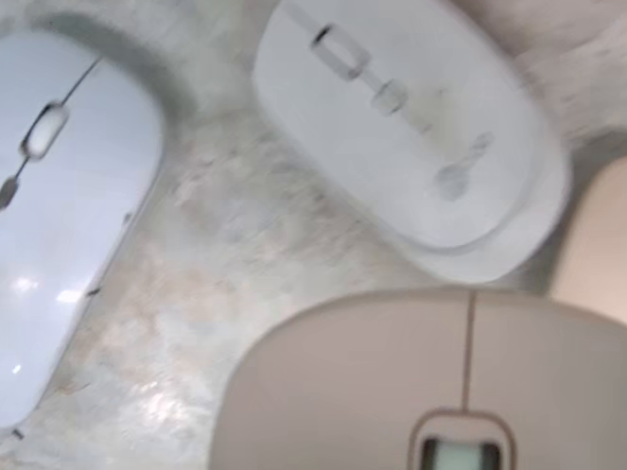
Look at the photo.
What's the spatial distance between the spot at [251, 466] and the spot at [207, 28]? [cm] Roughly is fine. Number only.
17
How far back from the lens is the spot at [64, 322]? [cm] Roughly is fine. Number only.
20
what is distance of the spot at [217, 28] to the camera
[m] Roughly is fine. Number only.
0.21
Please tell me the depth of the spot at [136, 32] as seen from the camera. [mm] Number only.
216
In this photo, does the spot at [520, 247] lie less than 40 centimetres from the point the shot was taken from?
Yes
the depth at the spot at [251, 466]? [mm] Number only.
68
